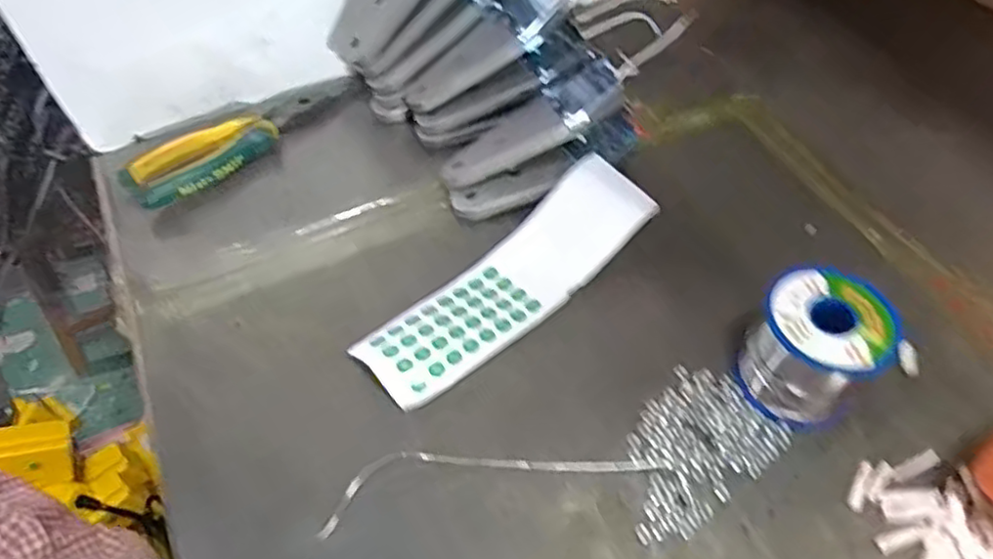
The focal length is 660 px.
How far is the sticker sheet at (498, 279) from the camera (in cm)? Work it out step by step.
Opposite edges: (382, 387), (633, 181)
Real size across the line of sight ≈ 20.5 cm
Size in pixels = √((633 - 382)² + (387 - 181)²) = 325 px
Distance from the camera = focal length · real size / size in pixels = 660 · 20.5 / 325 = 41.6 cm
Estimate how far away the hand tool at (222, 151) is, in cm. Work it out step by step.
Opposite edges: (126, 191), (350, 78)
Real size across the line of sight ≈ 19.9 cm
Size in pixels = √((350 - 126)² + (191 - 78)²) = 251 px
Distance from the camera = focal length · real size / size in pixels = 660 · 19.9 / 251 = 52.3 cm
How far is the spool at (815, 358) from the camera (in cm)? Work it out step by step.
Opposite edges: (737, 385), (894, 305)
Real size across the line of sight ≈ 9.7 cm
Size in pixels = √((894 - 737)² + (385 - 305)²) = 176 px
Distance from the camera = focal length · real size / size in pixels = 660 · 9.7 / 176 = 36.4 cm
